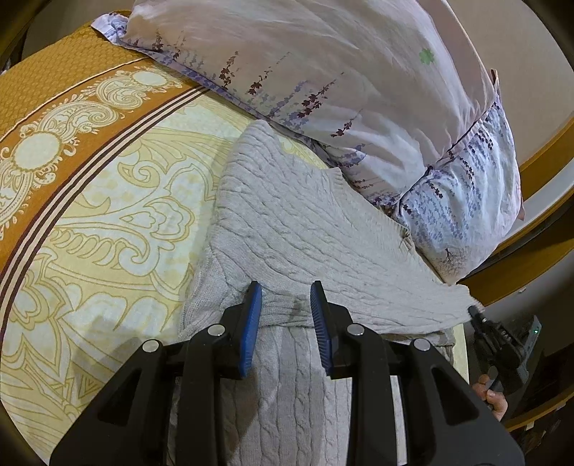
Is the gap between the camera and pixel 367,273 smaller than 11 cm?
Nope

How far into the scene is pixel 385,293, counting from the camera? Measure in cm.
22.2

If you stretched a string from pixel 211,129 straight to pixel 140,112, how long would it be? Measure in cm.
7.2

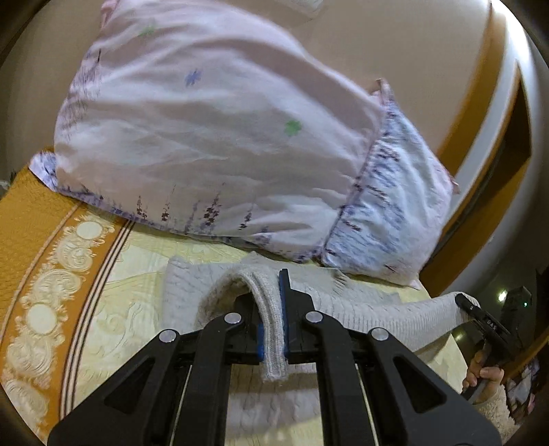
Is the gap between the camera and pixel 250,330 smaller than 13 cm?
Yep

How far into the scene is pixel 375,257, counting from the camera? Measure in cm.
42.0

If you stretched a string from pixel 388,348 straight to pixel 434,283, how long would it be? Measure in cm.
198.1

